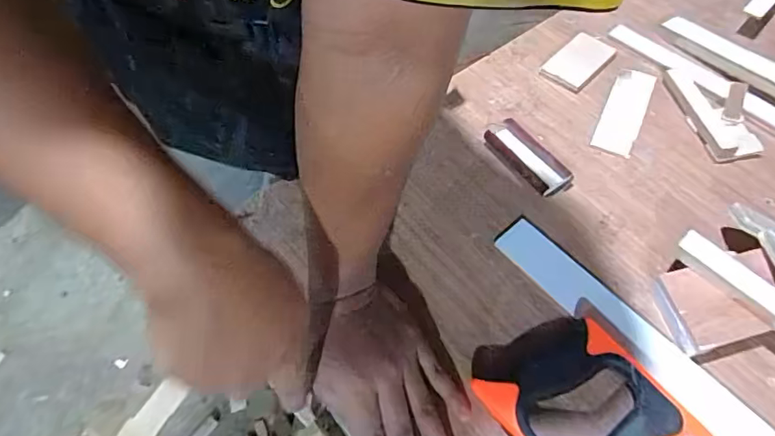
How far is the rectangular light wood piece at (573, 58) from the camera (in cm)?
63.7
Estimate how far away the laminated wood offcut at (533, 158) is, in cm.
53.9
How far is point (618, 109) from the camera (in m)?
0.58
